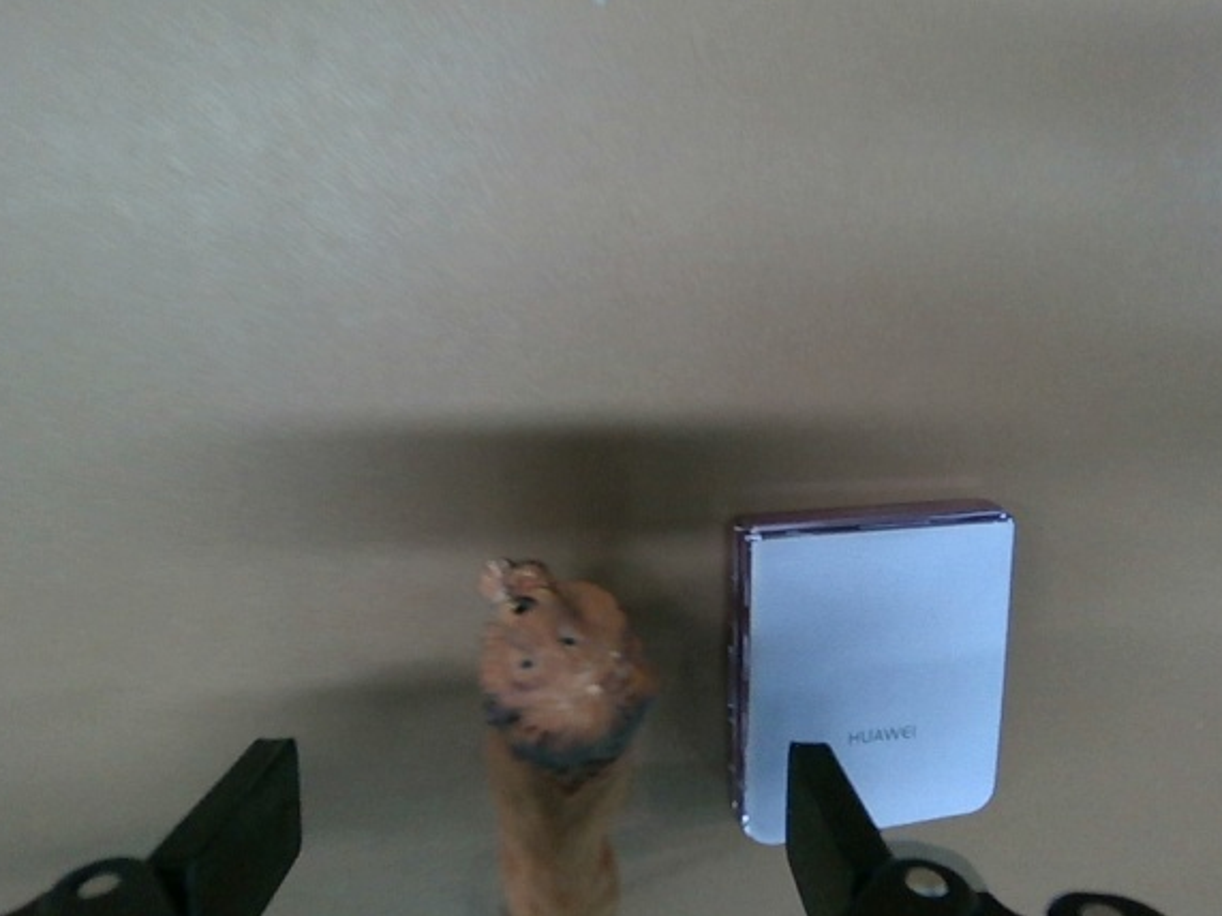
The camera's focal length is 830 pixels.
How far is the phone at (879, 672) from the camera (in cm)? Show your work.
Real size ~ 7.7 cm
Edge pixels: (730, 672), (1004, 672)
Apparent size = 1004 - 730 = 274 px
Depth = focal length * real size / apparent size = 830 * 7.7 / 274 = 23.3 cm
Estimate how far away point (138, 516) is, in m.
0.20
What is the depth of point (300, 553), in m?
0.20
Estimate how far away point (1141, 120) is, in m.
0.22
